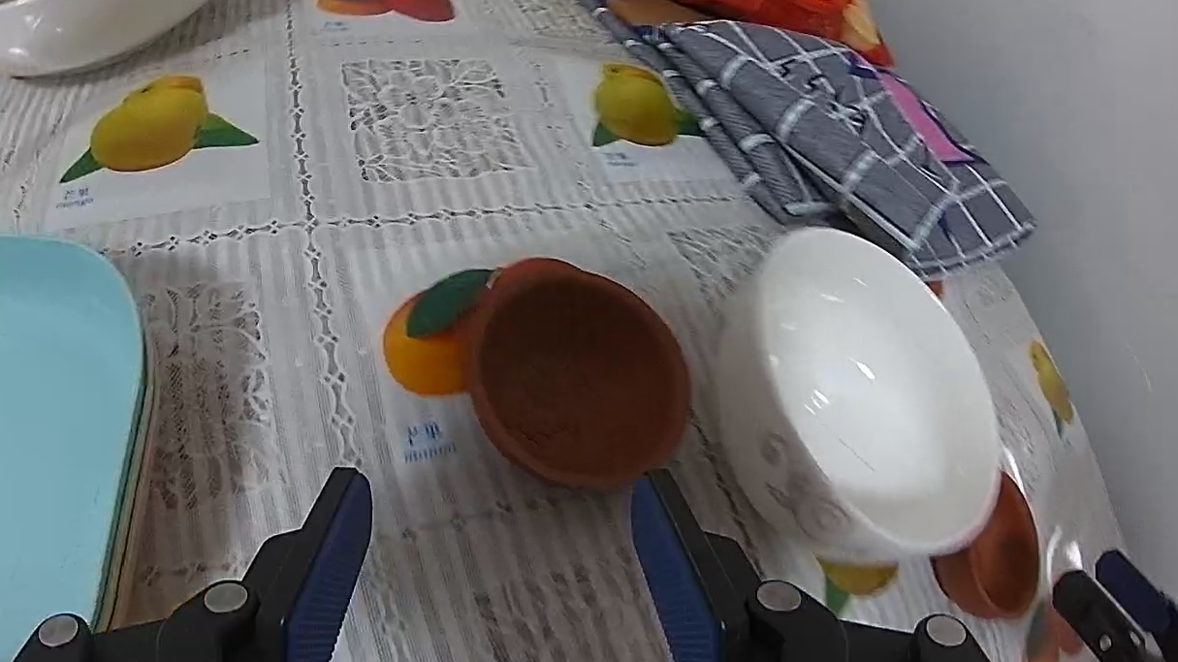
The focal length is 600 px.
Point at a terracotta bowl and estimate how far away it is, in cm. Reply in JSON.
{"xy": [578, 376], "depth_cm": 19.5}
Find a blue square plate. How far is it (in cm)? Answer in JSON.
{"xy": [17, 345], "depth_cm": 14.9}
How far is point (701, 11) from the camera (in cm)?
39.5
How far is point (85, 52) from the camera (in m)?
0.21
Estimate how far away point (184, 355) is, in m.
0.18
